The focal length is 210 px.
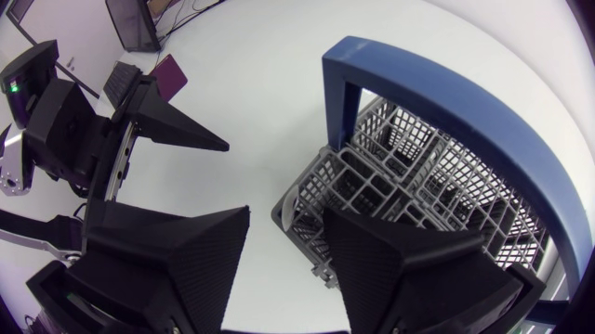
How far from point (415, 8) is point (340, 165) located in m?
0.48

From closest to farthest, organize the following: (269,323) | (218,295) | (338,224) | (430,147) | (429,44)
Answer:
(218,295) → (338,224) → (430,147) → (269,323) → (429,44)

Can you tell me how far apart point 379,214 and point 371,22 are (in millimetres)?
403

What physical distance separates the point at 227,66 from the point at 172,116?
1.067 ft

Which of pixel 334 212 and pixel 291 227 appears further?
pixel 291 227

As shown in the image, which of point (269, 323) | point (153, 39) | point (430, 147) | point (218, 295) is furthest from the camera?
point (153, 39)

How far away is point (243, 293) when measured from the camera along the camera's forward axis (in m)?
0.23

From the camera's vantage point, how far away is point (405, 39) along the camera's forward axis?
1.016 feet

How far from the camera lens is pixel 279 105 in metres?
0.33

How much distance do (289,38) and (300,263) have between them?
1.332ft

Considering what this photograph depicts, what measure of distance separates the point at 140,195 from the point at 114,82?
665mm

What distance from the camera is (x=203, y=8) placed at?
0.64 metres

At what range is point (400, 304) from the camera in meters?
0.04

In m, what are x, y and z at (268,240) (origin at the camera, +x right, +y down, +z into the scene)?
(-0.026, 0.107, 0.253)

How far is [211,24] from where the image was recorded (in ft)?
1.78

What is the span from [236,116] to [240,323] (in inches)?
12.74

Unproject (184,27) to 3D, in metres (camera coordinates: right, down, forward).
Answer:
(-0.394, -0.488, 0.618)

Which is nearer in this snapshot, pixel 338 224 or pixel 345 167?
pixel 338 224

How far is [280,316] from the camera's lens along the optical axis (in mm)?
209

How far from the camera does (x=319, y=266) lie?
0.386 ft

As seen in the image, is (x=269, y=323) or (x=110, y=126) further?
(x=269, y=323)

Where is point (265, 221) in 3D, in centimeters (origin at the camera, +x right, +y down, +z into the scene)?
(-3.0, 8.4, 26.4)

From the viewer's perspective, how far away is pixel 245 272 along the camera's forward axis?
24.4cm
